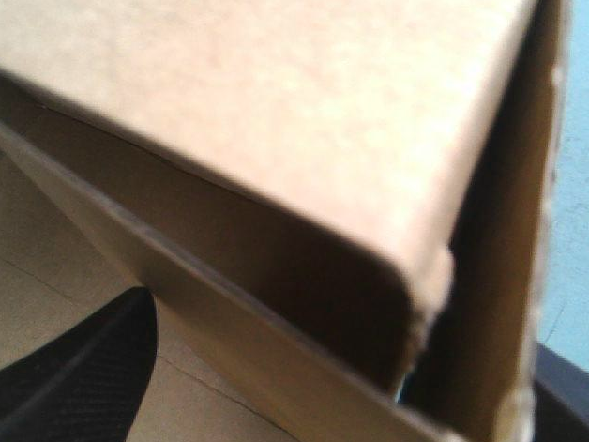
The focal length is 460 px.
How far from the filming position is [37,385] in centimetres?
7.6

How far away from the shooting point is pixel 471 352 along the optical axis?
106 mm

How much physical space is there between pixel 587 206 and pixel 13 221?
357 millimetres

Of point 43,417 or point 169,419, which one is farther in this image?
point 169,419

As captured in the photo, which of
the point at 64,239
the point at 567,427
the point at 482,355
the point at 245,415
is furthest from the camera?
the point at 64,239

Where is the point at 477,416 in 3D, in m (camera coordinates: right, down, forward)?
(0.040, 0.042, 0.104)

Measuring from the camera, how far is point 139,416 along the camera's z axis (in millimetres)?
244

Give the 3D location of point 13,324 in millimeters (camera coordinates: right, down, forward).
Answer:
(-161, 59, 272)

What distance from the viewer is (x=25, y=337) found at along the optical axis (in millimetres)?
268

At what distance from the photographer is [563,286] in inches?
10.17

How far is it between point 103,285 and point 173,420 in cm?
8.9

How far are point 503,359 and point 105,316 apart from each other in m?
0.08

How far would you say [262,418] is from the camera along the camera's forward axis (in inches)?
9.42

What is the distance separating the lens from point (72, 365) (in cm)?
8.3

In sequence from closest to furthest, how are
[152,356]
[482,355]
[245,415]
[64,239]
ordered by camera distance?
[482,355] < [152,356] < [245,415] < [64,239]

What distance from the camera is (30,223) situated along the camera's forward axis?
30.0 centimetres

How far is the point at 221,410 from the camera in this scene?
242 mm

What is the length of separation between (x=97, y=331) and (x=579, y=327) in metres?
0.25

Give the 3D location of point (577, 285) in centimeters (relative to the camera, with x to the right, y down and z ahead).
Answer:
(15.5, 3.5, 25.8)

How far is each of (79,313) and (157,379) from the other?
63 mm

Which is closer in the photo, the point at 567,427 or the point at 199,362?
the point at 567,427

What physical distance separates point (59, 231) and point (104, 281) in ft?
0.16
